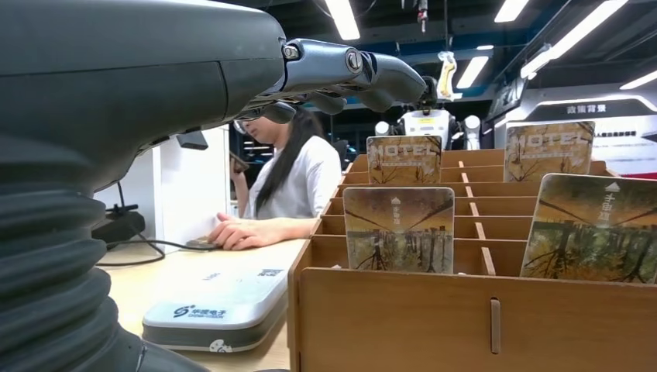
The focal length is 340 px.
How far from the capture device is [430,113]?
2048 mm
